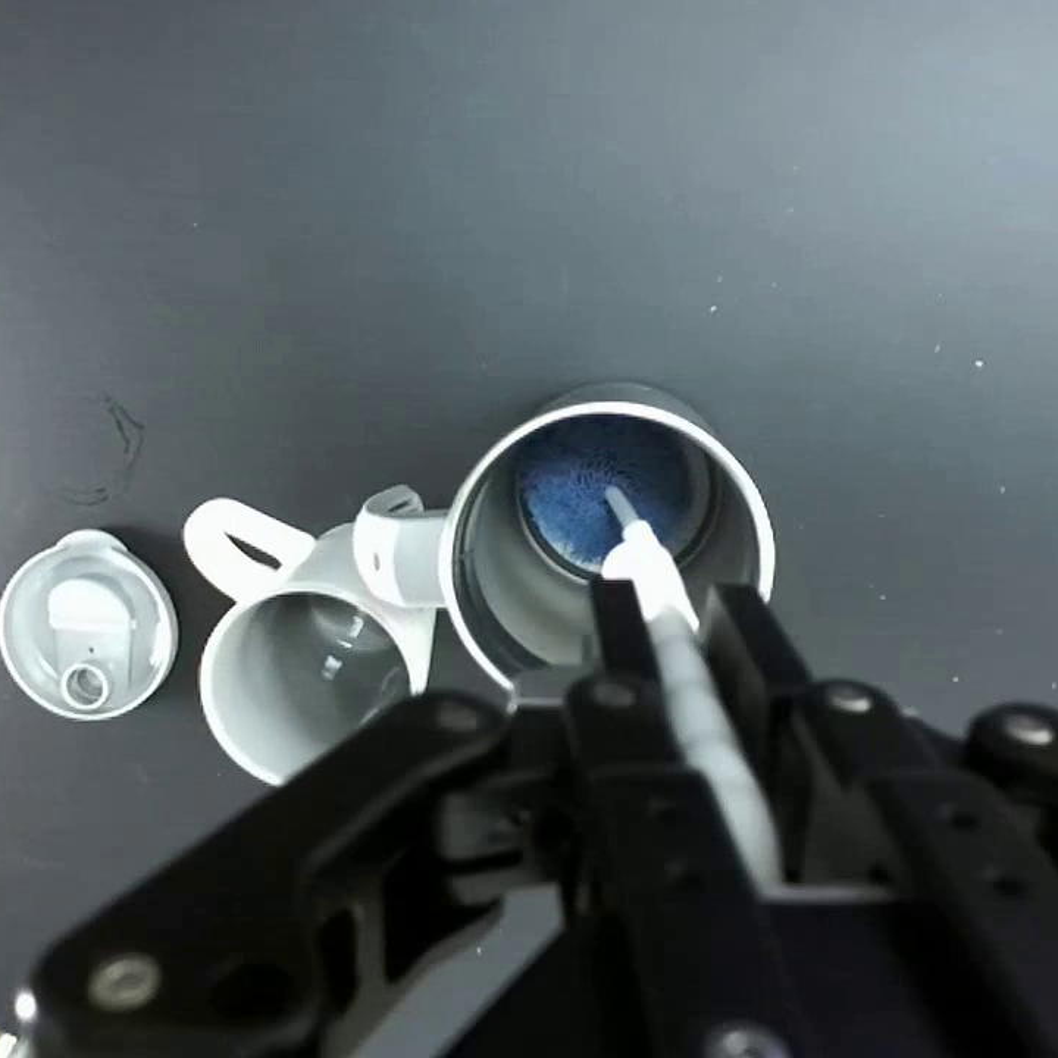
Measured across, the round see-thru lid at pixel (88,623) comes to 8.7 cm.
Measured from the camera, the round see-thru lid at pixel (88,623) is 52.8 cm away.
